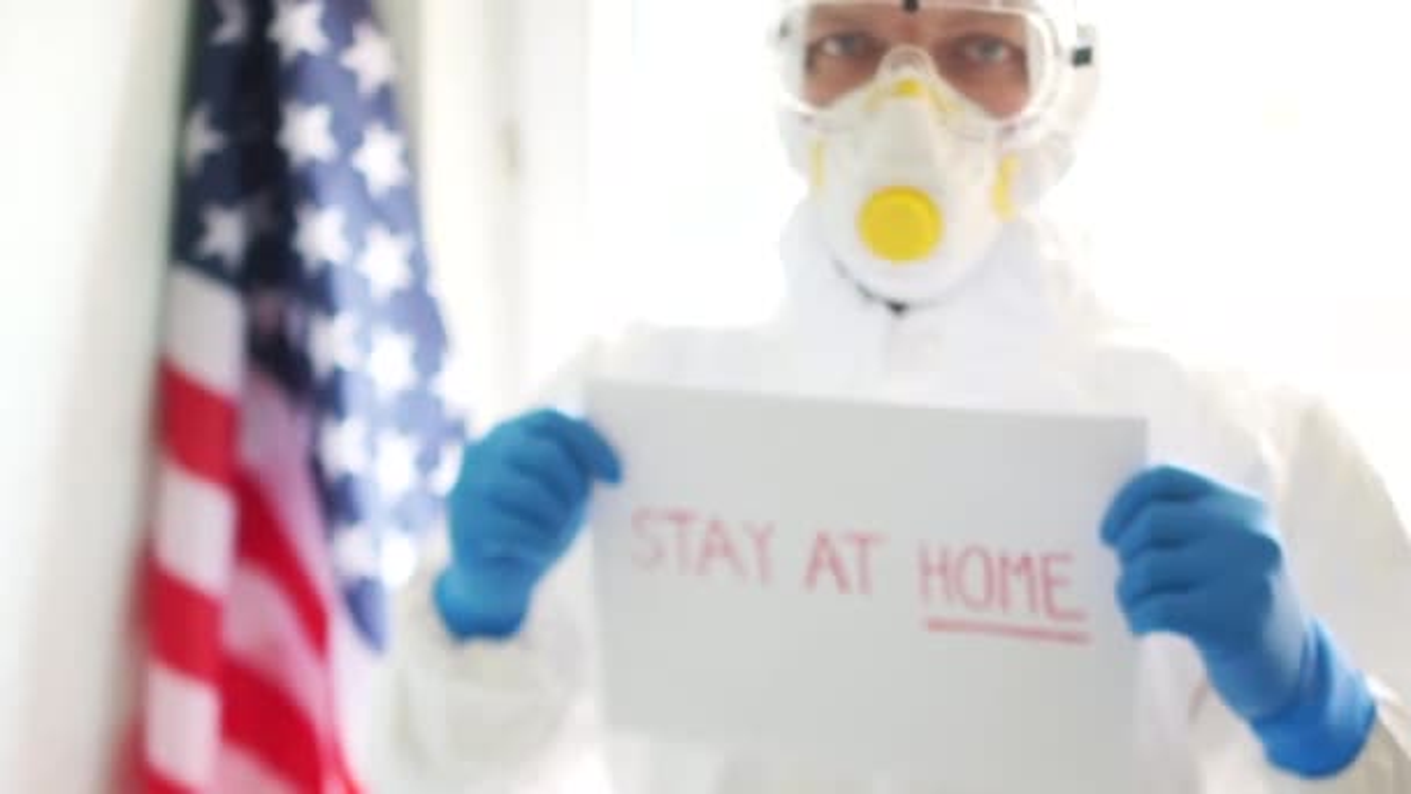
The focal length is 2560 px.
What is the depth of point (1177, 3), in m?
1.889
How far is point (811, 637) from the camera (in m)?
1.430
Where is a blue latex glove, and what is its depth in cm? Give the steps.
Pixel: (1238, 616)
Endpoints: (1133, 481), (1351, 760)
Size in pixels = √((1351 − 1133)² + (760 − 481)²) = 354 px
Real size ≈ 18.5 cm
Distance from the camera = focal length × real size / size in pixels = 2560 × 18.5 / 354 = 133.8 cm
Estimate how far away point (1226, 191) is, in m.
1.898
